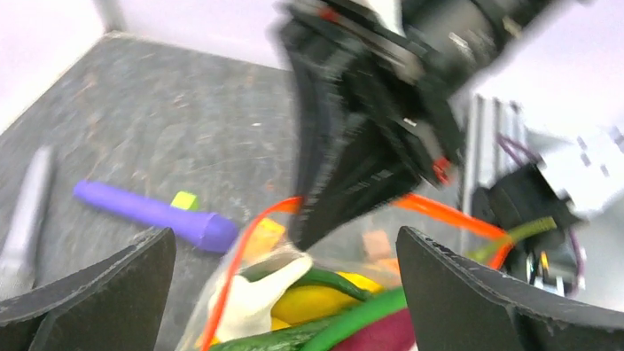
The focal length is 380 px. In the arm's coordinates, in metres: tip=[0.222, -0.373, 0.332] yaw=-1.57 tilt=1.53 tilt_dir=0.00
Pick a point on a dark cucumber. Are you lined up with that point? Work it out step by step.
Dark cucumber: at (327, 282)
Where the gripper would land if lowered straight down: (286, 350)
Offset right in the picture ≈ 0.034 m
Offset up in the picture ≈ 0.055 m
Picture right, in the arm's axes = (cos(yaw), sin(yaw)) = (cos(-1.57), sin(-1.57)) = (0.001, -1.000)
Picture up, in the arm's axes = (-sin(yaw), cos(yaw)) = (1.000, 0.001)
Move = offset right × picture right + offset up × picture up = 0.034 × (0.001, -1.000) + 0.055 × (1.000, 0.001) = (0.055, -0.034) m
Target = tip + move = (0.222, -0.373) + (0.055, -0.034) = (0.277, -0.407) m
Length of the move = √(0.055² + (-0.034)²) = 0.065 m
Lined up (within 0.02 m)? 0.065 ≥ 0.02, so no
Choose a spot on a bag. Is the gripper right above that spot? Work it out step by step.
Bag: at (307, 302)
Where the gripper would land if lowered straight down: (286, 350)
Offset right in the picture ≈ 0.017 m
Offset up in the picture ≈ 0.043 m
Picture right, in the arm's axes = (cos(yaw), sin(yaw)) = (cos(-1.57), sin(-1.57)) = (0.001, -1.000)
Picture up, in the arm's axes = (-sin(yaw), cos(yaw)) = (1.000, 0.001)
Move = offset right × picture right + offset up × picture up = 0.017 × (0.001, -1.000) + 0.043 × (1.000, 0.001) = (0.043, -0.017) m
Target = tip + move = (0.222, -0.373) + (0.043, -0.017) = (0.265, -0.390) m
Length of the move = √(0.043² + (-0.017)²) = 0.046 m
Lined up (within 0.02 m)? 0.046 ≥ 0.02, so no
